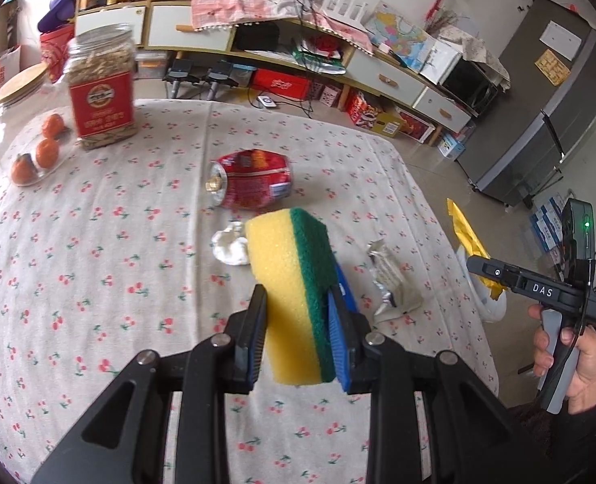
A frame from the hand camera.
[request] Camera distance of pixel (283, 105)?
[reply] Maybe 1.026 m.
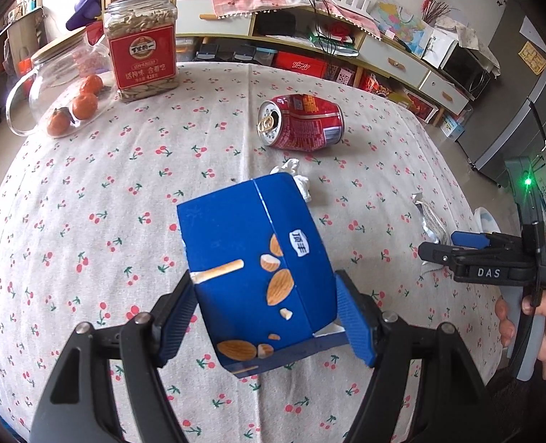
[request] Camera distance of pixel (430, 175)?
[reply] Maybe 0.280 m.
